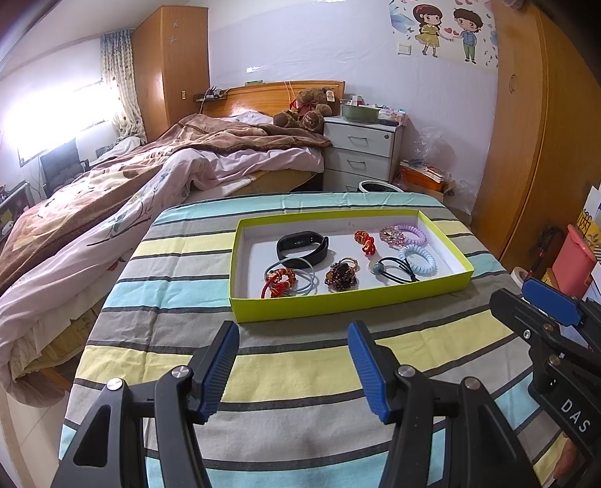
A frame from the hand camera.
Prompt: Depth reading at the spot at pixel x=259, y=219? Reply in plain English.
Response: Maybe 0.324 meters.

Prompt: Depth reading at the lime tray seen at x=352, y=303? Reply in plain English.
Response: Maybe 0.219 meters.

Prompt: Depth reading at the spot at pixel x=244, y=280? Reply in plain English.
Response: Maybe 0.261 meters.

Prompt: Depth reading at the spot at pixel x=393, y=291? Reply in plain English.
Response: Maybe 0.217 meters.

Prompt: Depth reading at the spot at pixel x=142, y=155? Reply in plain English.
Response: Maybe 1.336 meters.

